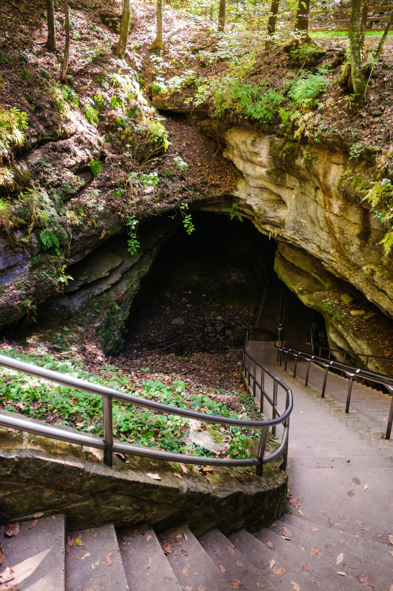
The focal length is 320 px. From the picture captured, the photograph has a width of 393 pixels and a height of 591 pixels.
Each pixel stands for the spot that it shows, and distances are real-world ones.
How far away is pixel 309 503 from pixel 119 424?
2.50m

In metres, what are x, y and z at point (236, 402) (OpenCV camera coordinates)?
(0.76, 2.02, 6.12)

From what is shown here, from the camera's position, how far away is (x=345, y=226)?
7.35m

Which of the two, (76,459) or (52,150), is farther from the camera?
(52,150)

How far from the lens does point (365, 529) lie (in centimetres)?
337

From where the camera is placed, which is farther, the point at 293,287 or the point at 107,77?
the point at 293,287

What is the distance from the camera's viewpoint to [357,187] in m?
6.52

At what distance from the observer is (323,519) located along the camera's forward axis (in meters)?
3.56

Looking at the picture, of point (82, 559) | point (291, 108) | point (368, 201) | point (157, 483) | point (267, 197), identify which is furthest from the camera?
point (267, 197)

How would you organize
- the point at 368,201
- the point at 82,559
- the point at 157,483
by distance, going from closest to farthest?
the point at 82,559, the point at 157,483, the point at 368,201

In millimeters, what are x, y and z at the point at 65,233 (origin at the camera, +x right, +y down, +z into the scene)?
(-2962, -1394, 7320)

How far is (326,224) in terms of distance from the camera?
8.00 meters

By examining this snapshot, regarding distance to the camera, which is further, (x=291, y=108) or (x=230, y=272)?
(x=230, y=272)

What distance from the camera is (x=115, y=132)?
9008mm

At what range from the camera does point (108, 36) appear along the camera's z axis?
32.5 feet

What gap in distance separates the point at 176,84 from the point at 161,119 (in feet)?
3.85

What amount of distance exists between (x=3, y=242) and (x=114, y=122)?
15.9 feet

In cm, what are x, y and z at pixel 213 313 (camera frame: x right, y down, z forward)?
(69, 71, 1304)

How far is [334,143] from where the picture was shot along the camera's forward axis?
6.80m

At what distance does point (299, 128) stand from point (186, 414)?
7429 mm

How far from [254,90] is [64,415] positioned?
30.0 feet

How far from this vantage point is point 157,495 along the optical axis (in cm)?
237

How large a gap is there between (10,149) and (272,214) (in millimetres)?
6818
